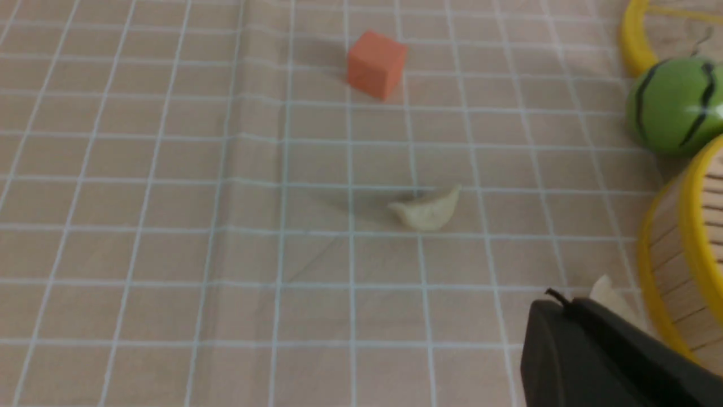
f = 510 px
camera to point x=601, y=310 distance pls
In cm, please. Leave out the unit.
10.9
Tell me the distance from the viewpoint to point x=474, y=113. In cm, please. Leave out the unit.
42.2
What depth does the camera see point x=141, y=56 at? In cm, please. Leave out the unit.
43.2
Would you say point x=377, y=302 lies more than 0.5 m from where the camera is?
no
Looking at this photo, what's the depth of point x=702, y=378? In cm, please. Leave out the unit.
8.6
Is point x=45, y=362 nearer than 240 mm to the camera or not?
no
